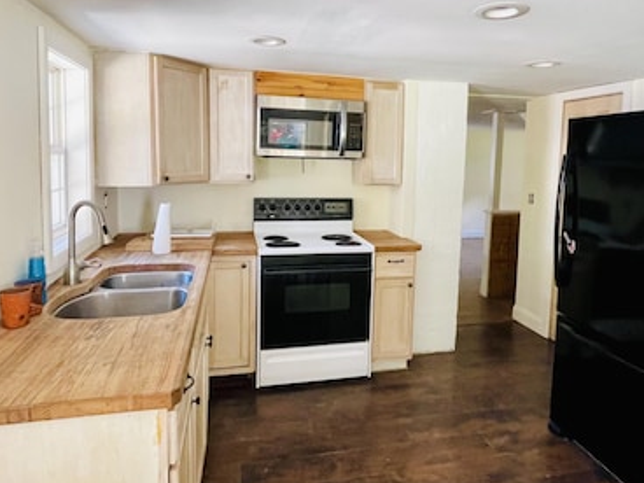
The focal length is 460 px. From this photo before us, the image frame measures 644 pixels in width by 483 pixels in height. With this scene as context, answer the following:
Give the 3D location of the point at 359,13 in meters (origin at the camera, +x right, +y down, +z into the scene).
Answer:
(0.16, -0.93, 1.76)

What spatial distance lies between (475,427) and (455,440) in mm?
190

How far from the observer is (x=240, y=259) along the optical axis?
9.89 feet

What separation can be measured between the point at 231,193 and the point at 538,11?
2495 mm

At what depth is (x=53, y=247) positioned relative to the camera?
2259 mm

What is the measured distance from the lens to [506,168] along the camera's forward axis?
701 cm

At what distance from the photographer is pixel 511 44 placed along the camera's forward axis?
214 cm

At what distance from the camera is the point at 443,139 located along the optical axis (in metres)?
3.43

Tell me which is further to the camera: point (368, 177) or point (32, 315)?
point (368, 177)

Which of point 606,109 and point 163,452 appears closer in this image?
point 163,452

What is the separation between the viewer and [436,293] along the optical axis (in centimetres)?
366

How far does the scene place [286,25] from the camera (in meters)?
1.95

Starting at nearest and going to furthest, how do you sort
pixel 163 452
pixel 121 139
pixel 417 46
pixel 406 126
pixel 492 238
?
1. pixel 163 452
2. pixel 417 46
3. pixel 121 139
4. pixel 406 126
5. pixel 492 238

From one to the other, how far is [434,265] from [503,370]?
91 cm

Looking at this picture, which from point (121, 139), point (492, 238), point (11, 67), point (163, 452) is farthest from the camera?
point (492, 238)

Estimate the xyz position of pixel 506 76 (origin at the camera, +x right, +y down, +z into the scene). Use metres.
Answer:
(1.30, -1.17, 3.02)

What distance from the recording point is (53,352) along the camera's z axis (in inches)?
60.8

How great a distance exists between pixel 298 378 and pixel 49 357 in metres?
1.87

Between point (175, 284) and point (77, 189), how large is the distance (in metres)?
0.81

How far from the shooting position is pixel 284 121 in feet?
10.3

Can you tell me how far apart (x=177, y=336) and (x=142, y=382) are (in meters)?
0.32

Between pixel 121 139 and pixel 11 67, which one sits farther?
pixel 121 139

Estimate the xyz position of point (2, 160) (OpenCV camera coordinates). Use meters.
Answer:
(-1.14, -0.30, 1.69)
